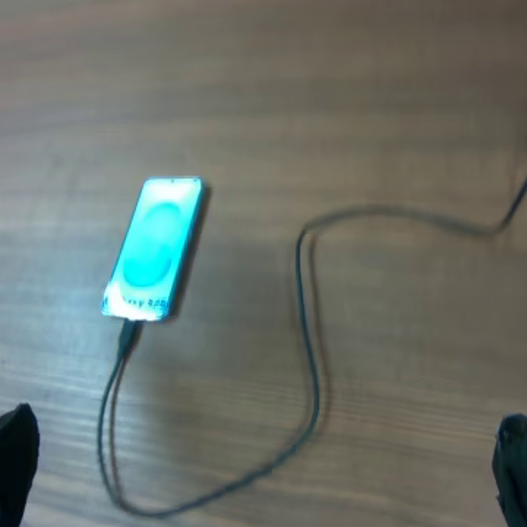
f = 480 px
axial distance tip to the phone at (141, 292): 30.5 centimetres
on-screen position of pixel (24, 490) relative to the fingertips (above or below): below
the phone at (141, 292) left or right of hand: left
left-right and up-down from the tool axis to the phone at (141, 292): 11.6 centimetres to the left / 13.1 centimetres down
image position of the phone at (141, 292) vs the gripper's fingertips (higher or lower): higher
